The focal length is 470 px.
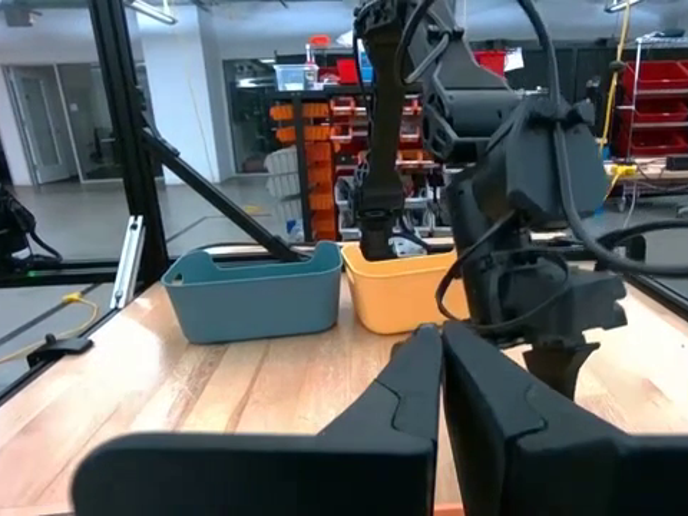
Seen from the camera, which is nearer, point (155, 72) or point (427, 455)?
point (427, 455)

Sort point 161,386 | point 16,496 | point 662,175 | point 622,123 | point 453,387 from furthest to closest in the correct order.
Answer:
point 622,123 → point 662,175 → point 161,386 → point 16,496 → point 453,387

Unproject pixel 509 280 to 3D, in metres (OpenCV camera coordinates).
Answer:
(0.111, 0.015, 0.301)

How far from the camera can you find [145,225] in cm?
76.0

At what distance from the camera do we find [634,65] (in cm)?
327.8

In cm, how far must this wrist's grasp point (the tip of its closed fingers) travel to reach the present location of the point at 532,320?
20.5

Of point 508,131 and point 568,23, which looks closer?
point 508,131

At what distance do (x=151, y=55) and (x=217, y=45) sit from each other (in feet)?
2.280

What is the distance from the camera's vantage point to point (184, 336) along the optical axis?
0.586 meters

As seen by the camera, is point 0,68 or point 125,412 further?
point 0,68

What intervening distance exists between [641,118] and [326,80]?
8.025ft

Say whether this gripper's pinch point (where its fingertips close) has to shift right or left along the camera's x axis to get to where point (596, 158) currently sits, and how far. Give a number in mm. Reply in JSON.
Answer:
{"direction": "right", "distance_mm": 130}

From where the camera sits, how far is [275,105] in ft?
9.137

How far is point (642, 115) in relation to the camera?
10.884 feet

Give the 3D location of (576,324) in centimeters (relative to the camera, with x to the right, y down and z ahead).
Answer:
(14.1, 4.0, 26.7)

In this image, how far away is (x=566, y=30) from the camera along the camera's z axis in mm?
4440

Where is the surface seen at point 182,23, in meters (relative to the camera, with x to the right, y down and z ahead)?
(-1.652, -2.425, 4.973)

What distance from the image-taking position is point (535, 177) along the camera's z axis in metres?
0.252

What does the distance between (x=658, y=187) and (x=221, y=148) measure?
4.274m

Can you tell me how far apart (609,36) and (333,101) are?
359.3 cm

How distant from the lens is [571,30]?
4.437 metres

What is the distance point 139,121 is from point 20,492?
20.62 inches

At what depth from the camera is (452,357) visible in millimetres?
85

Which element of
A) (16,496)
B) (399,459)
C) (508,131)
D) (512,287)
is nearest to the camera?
(399,459)

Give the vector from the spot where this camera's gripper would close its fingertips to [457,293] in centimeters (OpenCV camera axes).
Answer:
(11.2, 2.2, 42.3)

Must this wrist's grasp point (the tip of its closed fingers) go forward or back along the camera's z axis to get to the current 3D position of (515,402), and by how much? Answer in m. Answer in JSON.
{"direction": "back", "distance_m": 0.043}

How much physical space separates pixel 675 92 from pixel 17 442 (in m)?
4.197
